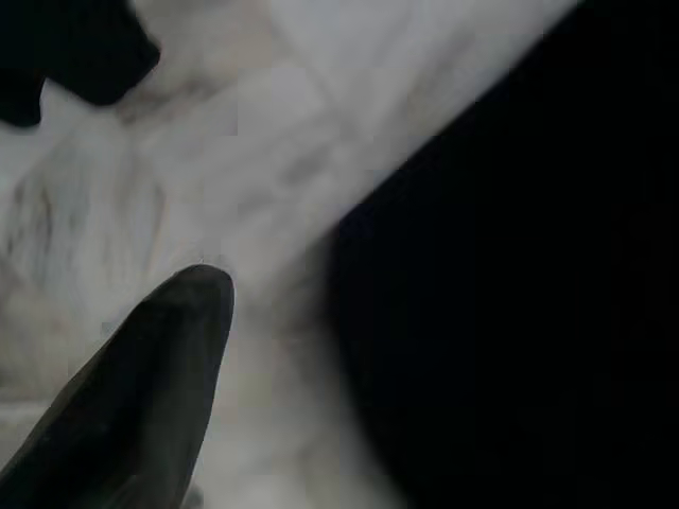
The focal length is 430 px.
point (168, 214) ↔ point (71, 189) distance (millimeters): 205
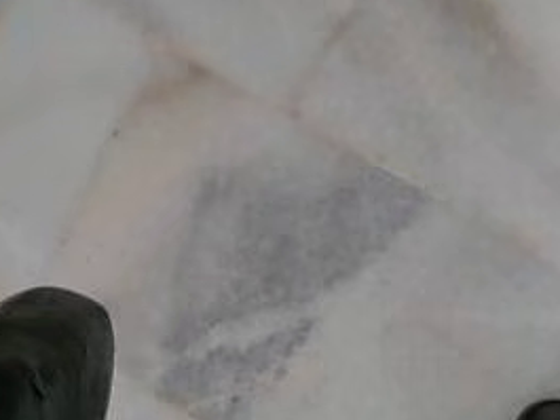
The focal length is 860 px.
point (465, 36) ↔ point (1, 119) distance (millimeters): 388
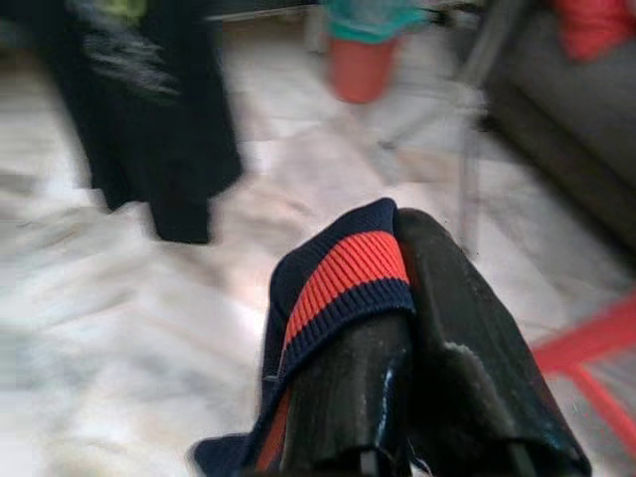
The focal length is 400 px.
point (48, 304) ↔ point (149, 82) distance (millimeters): 588
